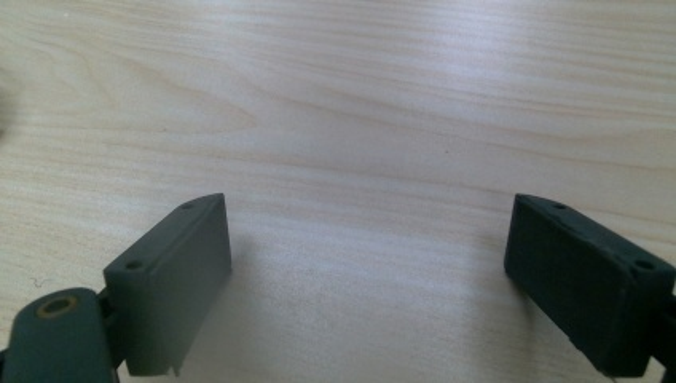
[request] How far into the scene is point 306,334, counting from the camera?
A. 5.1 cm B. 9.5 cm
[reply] B
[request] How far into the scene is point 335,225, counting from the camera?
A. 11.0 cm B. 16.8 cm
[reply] A
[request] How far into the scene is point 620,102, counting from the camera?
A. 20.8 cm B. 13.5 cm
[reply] B
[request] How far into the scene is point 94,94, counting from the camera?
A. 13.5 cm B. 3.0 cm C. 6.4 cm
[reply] A
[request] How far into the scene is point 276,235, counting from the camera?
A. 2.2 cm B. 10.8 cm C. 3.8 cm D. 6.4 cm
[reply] B
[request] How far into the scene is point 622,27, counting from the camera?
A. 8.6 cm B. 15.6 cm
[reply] B
